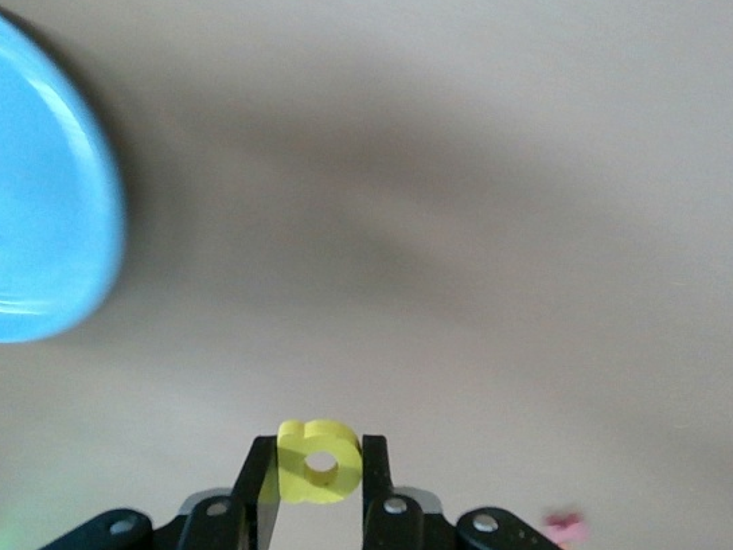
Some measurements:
[INFO] the point at (463, 428) ↔ the point at (428, 406) distance (cm): 3
[INFO] direct distance the point at (591, 444)–the point at (334, 334) (cm): 18
[INFO] depth to the point at (730, 292) (cm): 29
[INFO] far object the point at (585, 304) vs the point at (463, 428): point at (463, 428)
[INFO] the point at (585, 304) to the point at (730, 292) straight line (cm): 8
[INFO] the point at (334, 334) distance from viewpoint (cm): 31
[INFO] measured depth of the point at (322, 299) (cm): 30
